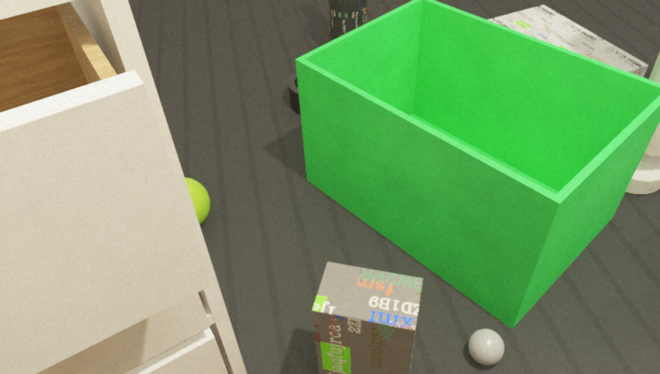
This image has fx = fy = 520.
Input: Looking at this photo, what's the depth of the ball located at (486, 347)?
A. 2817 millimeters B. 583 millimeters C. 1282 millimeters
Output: B.
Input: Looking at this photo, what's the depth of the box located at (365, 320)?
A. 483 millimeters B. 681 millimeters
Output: A.
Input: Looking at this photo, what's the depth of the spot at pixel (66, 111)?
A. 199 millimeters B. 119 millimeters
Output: A.
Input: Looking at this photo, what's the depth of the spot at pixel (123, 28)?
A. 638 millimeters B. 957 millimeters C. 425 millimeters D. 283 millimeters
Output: D.
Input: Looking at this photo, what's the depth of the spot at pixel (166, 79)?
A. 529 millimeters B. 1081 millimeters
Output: B.
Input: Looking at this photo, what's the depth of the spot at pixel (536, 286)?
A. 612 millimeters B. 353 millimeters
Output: A.
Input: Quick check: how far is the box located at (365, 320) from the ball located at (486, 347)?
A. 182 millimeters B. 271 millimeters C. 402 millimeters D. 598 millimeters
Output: A.
